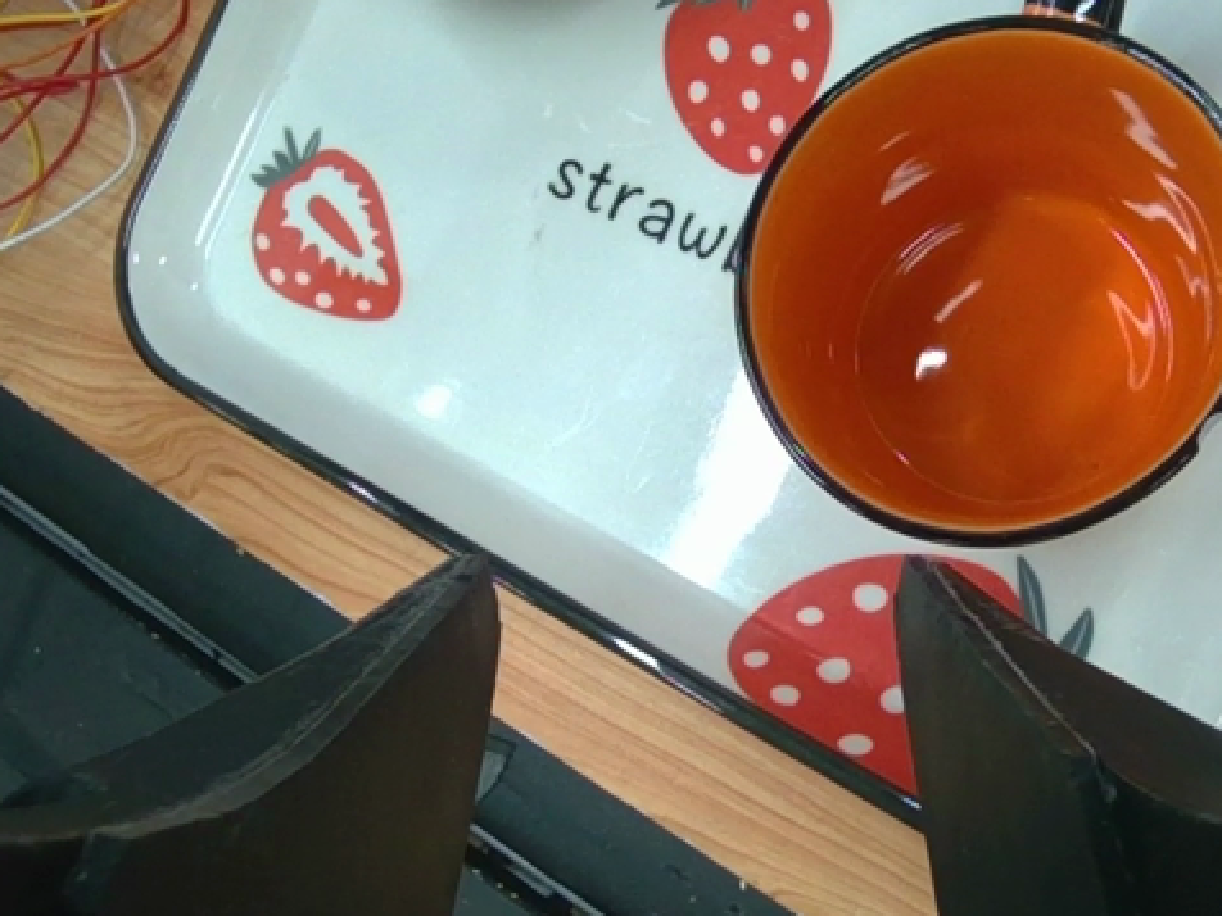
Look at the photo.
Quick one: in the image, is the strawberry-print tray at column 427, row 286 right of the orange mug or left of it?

left

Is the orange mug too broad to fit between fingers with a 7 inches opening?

Nope

